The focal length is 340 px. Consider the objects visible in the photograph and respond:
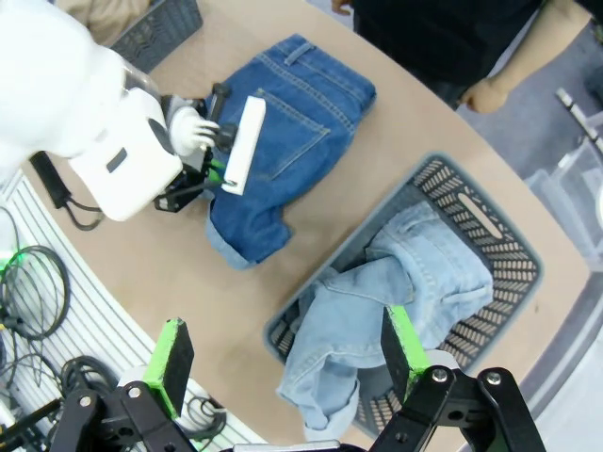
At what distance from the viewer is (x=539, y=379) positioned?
1.273 metres

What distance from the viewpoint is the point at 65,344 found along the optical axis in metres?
0.639

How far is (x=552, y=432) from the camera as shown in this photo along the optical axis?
1.044 meters

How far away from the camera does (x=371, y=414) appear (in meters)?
0.408

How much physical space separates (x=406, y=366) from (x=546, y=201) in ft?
5.088

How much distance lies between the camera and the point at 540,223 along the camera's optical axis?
483 millimetres

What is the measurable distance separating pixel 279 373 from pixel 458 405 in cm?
43.2

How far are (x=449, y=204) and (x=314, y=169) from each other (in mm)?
196

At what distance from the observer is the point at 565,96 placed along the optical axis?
1.312 metres

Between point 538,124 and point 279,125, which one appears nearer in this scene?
point 279,125

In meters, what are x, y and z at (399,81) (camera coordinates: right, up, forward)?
(0.160, 0.249, 0.504)

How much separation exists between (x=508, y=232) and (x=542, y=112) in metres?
1.499

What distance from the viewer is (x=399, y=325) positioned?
0.410 ft

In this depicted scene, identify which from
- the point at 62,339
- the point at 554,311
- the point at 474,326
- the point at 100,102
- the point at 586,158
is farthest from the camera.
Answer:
the point at 586,158

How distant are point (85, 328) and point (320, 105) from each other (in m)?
0.665

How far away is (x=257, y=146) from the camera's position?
0.452 m

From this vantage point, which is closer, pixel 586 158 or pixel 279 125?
pixel 279 125

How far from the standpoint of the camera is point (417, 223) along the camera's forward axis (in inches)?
17.10

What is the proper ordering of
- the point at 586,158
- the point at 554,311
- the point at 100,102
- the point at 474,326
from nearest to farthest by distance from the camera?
the point at 100,102, the point at 474,326, the point at 554,311, the point at 586,158

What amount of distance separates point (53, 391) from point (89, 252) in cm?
46.3

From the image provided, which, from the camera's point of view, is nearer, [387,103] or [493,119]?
[387,103]

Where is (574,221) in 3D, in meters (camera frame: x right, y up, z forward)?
(1.235, 0.060, 1.203)

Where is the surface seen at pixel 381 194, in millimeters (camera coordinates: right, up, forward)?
(117, 60, 495)
